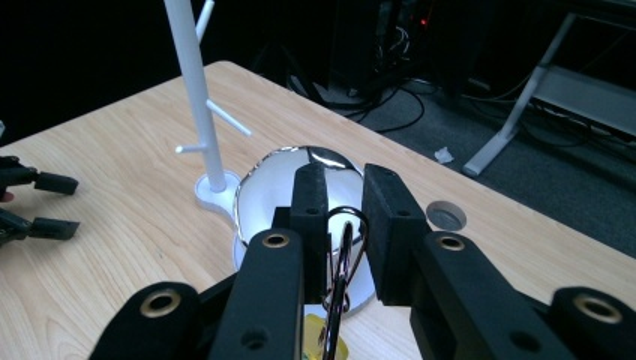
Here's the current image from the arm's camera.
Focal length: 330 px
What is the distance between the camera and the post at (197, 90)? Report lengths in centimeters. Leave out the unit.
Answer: 31.3
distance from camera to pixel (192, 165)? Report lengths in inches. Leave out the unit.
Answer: 18.1
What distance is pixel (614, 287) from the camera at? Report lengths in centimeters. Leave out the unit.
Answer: 34.4
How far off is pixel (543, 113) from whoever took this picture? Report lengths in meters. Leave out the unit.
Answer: 1.753
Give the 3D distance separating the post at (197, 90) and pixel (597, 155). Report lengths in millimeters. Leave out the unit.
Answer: 1880
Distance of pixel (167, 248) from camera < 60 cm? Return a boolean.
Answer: true
